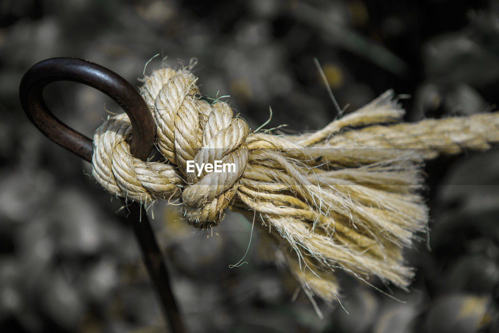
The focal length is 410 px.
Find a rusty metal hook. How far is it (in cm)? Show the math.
Pixel: (94, 81)
Endpoints: (21, 80), (153, 128)
Apparent span = √((153 − 21)² + (128 − 80)²) = 140 px
True span ≈ 4.0 cm
Distance = focal length × true span ÷ apparent span = 410 × 4.0 ÷ 140 = 11.7 cm
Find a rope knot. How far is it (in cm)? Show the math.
Pixel: (197, 143)
Endpoints: (167, 68), (222, 215)
Apparent span = √((222 − 167)² + (215 − 68)²) = 157 px
True span ≈ 4.9 cm
Distance = focal length × true span ÷ apparent span = 410 × 4.9 ÷ 157 = 12.8 cm
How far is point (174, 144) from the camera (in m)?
0.131
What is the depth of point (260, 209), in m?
0.134
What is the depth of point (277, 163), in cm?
13.5
